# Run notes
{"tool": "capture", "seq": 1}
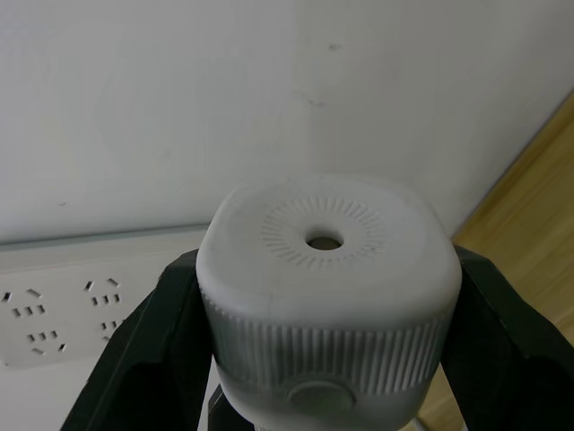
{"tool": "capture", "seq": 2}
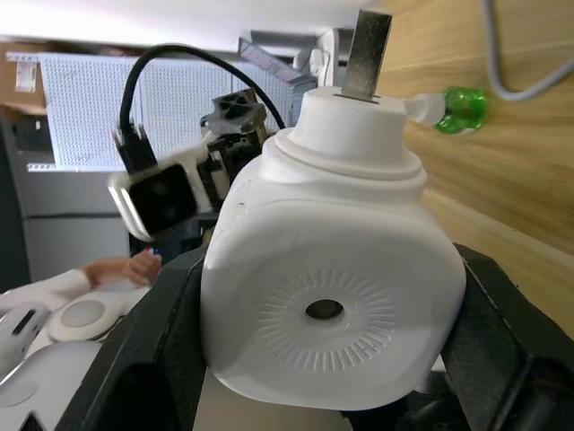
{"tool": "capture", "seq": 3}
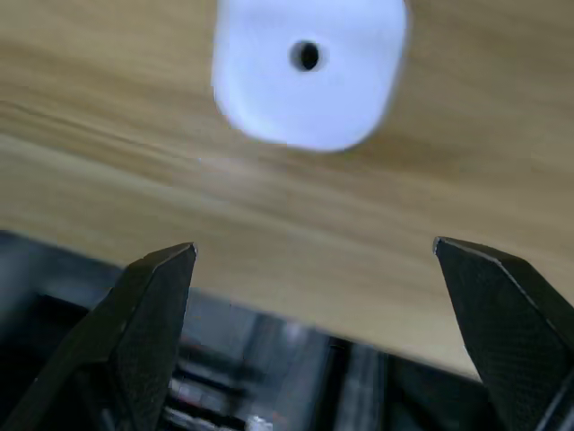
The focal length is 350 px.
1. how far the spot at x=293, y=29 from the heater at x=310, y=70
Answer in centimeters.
1.2 cm.
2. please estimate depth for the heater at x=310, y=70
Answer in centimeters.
10.3 cm.
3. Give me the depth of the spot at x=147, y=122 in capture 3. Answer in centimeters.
15.1 cm.
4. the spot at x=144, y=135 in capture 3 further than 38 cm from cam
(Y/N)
N.
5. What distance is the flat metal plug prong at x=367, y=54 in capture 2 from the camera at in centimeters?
7.0 cm.
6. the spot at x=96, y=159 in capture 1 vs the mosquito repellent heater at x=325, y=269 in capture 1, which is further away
The spot at x=96, y=159 in capture 1.
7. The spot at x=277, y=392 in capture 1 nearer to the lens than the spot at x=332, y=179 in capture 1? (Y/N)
Y.
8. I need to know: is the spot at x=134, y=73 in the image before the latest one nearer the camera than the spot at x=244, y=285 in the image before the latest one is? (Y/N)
N.
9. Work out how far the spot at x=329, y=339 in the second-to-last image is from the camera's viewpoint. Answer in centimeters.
8.2 cm.
